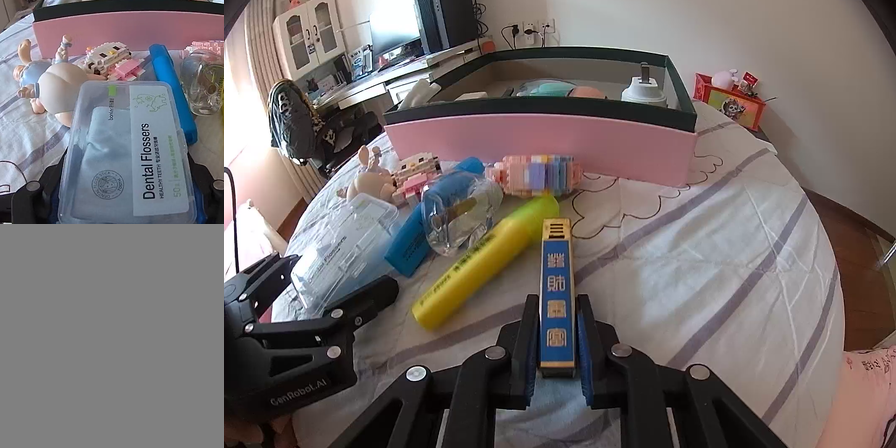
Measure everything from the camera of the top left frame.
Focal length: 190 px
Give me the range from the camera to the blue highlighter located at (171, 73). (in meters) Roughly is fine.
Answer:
about 0.14m
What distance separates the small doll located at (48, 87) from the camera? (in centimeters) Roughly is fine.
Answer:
about 12cm
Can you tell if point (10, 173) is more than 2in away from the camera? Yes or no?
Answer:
yes
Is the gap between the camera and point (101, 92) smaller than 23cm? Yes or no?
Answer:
yes
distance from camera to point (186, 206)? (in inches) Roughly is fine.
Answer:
about 3in
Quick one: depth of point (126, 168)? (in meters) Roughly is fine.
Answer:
about 0.08m
